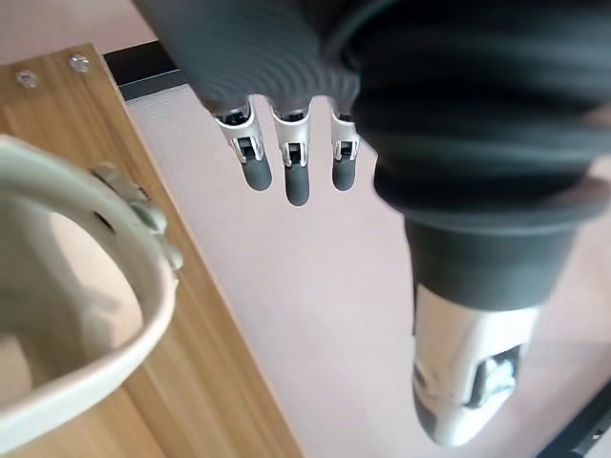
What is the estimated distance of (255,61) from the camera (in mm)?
66

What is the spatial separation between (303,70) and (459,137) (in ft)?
0.127

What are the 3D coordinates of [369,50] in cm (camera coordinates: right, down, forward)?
(1.0, -3.4, 5.2)

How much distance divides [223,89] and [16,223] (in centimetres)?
11.9

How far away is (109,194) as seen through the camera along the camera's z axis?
11.9 cm

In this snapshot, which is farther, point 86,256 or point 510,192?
point 86,256

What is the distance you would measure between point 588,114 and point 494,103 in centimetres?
1.5

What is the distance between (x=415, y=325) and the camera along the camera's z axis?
0.076m

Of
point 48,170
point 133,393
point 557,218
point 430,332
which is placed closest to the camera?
point 557,218

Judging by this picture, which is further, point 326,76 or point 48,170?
point 48,170

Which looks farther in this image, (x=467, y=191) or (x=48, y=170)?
(x=48, y=170)

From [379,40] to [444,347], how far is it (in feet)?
0.218

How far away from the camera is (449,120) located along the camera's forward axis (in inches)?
1.92

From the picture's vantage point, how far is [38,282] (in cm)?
12.3

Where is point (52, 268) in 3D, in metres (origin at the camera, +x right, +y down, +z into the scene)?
(-0.114, 0.014, 0.125)

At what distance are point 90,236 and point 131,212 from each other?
27 mm

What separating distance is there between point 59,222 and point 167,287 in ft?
0.187

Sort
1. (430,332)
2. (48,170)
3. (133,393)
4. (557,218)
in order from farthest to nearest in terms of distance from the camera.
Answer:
(133,393) > (48,170) > (430,332) > (557,218)

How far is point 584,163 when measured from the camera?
4.8 cm

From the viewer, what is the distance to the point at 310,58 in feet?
0.207

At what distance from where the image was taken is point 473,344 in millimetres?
64

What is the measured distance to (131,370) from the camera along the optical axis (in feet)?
0.385

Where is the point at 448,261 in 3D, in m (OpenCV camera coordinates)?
(0.028, 0.005, 0.059)
